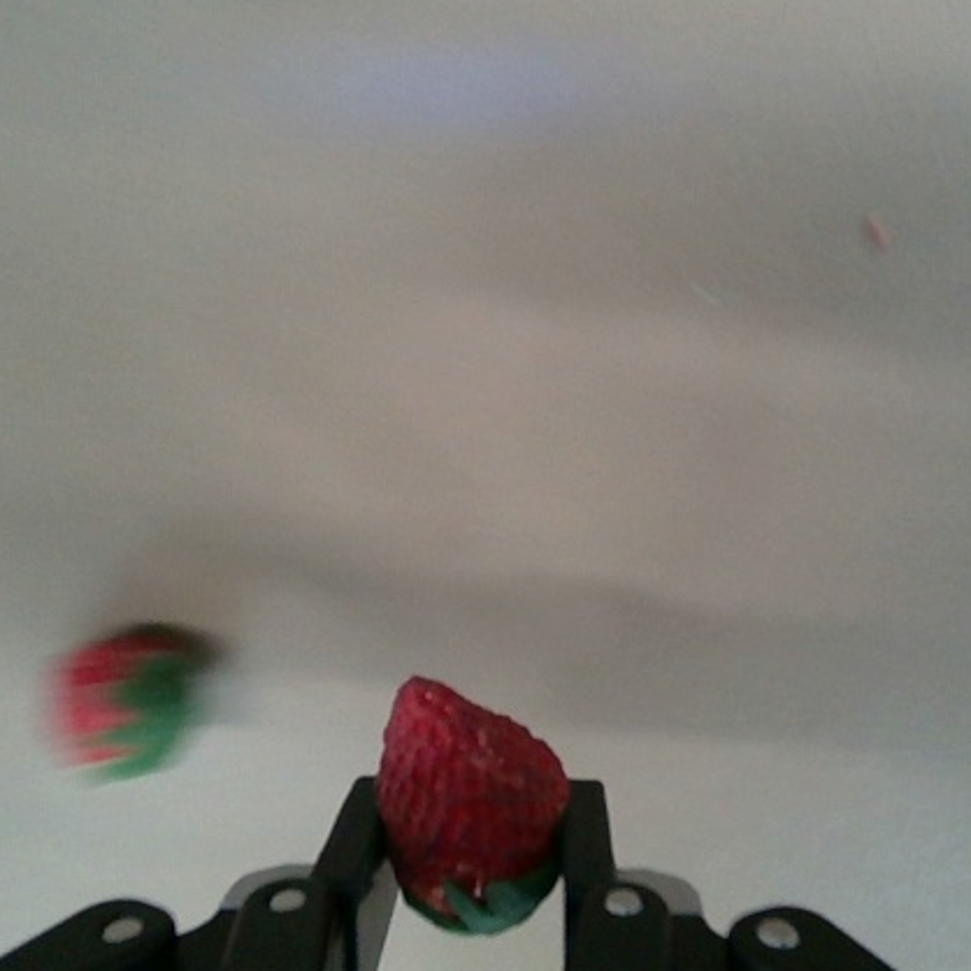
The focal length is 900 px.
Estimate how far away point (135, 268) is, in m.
0.16
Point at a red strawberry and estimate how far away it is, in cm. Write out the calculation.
Position in the image: (472, 790)
Opposite edges: (452, 927), (484, 709)
Span in the image = √((484 − 452)² + (927 − 709)²) = 220 px
True span ≈ 3.2 cm
Depth = focal length × true span ÷ span in the image = 900 × 3.2 ÷ 220 = 13.1 cm
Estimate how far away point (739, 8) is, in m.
0.14
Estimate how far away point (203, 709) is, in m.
0.22
